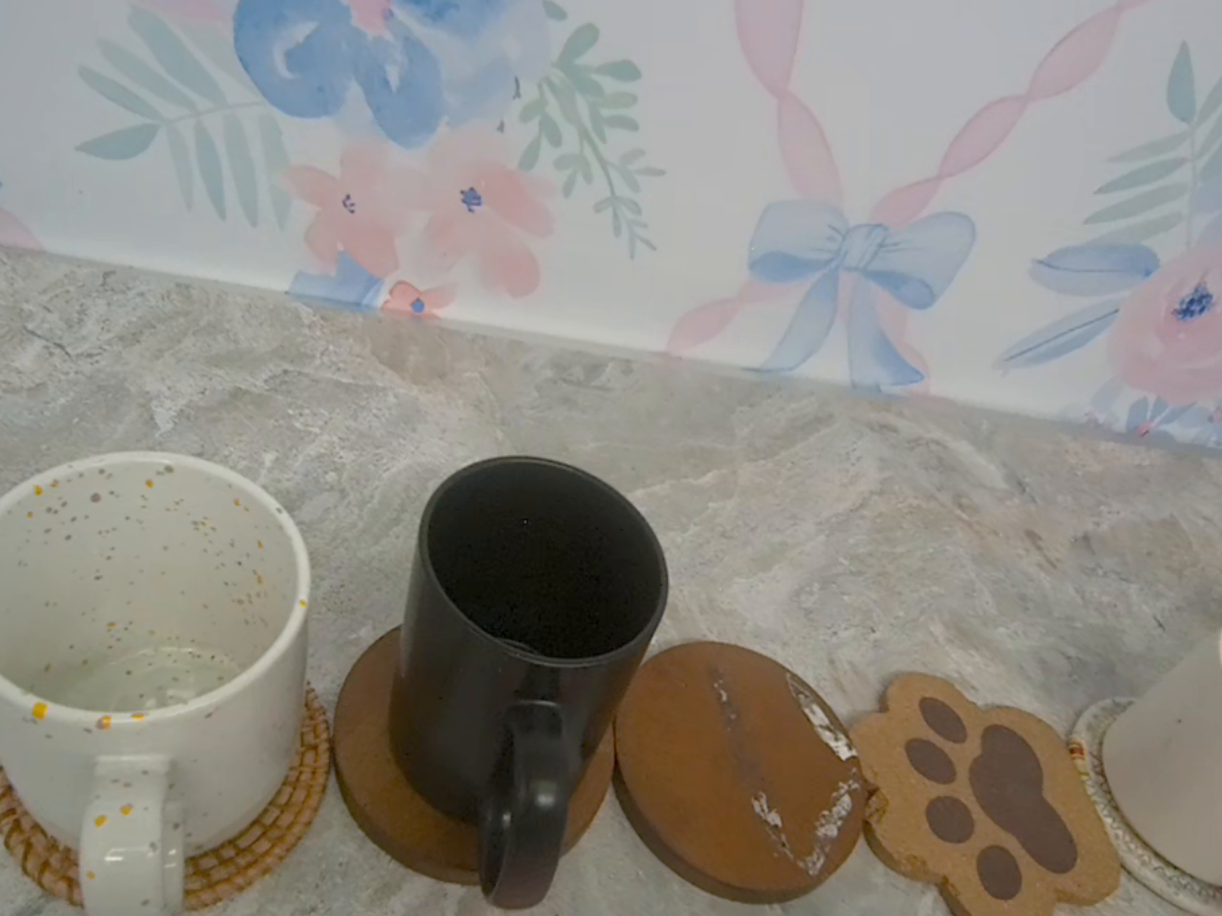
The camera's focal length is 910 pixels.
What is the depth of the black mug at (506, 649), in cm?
29.7
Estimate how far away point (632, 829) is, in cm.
35.1
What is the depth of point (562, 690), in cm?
26.4
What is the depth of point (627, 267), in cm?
54.4
